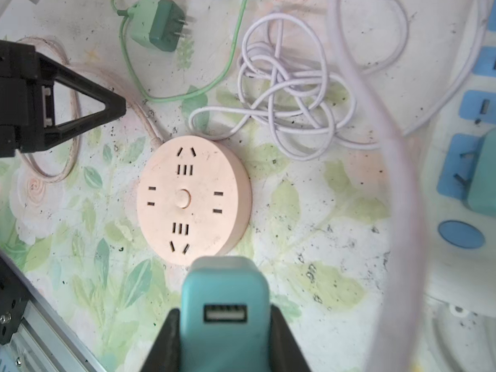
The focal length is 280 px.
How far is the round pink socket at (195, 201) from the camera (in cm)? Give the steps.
True size ~ 10.5 cm
Edge pixels: (136, 201), (252, 201)
Size in the image = 252 - 136 = 116 px
Depth = focal length * true size / size in the image = 280 * 10.5 / 116 = 25.3 cm
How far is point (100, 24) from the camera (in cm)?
34.9
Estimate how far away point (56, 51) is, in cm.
37.4
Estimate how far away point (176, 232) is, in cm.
23.5
